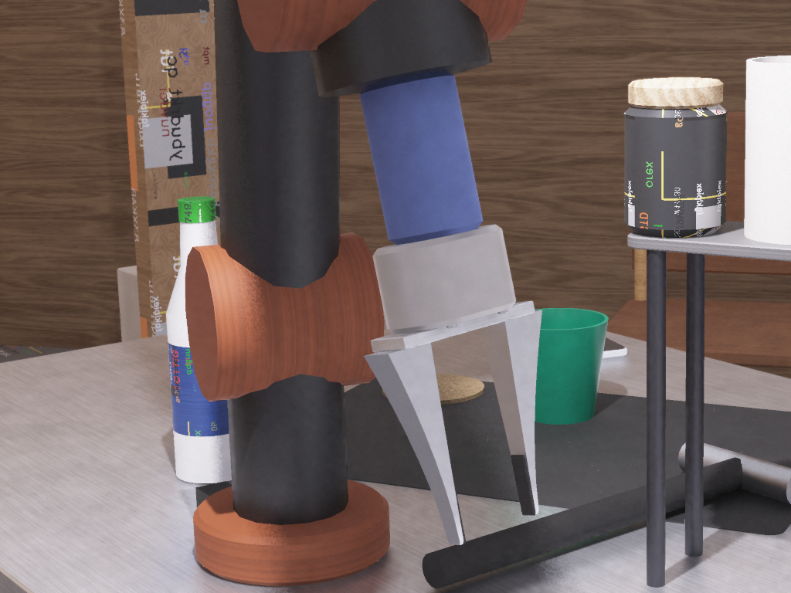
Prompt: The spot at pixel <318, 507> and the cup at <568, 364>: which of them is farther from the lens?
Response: The cup at <568, 364>

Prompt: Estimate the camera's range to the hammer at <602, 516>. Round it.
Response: 4 feet

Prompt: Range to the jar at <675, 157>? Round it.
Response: 3 feet

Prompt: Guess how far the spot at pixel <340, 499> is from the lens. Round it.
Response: 4 feet

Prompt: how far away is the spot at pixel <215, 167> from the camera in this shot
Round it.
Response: 10 feet

